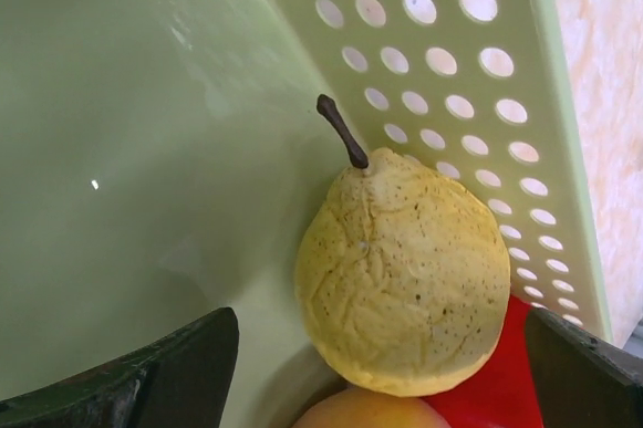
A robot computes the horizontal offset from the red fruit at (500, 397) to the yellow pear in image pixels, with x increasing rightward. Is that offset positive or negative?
Negative.
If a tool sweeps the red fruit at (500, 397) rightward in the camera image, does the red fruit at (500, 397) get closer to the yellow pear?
No.
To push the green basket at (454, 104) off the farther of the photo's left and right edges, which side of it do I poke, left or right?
Right.
